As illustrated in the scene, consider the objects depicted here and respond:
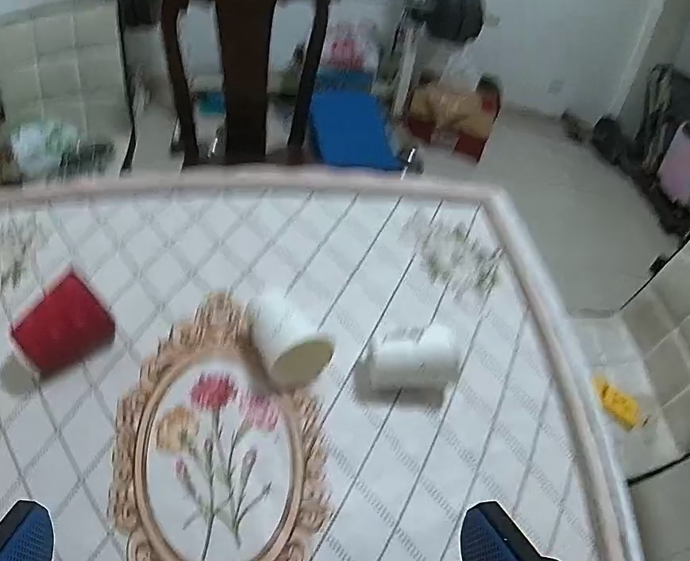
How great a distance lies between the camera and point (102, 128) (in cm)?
130.6

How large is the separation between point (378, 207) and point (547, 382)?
13.78 inches

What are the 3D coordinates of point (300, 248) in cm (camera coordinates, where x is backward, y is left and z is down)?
(-65.5, 5.9, -4.3)

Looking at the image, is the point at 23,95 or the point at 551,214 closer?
the point at 23,95

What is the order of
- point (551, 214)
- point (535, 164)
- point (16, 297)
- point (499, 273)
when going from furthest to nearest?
point (535, 164), point (551, 214), point (499, 273), point (16, 297)

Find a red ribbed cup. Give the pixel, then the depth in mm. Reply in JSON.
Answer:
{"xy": [63, 328], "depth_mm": 444}

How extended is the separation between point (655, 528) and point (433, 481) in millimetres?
1263

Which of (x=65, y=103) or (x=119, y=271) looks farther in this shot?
(x=65, y=103)

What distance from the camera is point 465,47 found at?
204.1cm

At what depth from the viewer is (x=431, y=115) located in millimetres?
2189

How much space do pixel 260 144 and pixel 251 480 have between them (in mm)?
1074

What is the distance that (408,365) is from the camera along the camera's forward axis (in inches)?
19.71

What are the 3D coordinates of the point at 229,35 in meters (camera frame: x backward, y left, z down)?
(-1.127, 0.264, -0.641)

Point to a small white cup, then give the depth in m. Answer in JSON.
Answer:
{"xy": [412, 364], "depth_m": 0.500}

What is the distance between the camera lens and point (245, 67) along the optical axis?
1.19m

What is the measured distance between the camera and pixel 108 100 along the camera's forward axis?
1259 mm

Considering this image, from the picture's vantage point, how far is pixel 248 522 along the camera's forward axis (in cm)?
40.9

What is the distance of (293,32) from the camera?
2.18 m

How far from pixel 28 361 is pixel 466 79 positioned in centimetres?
215.5
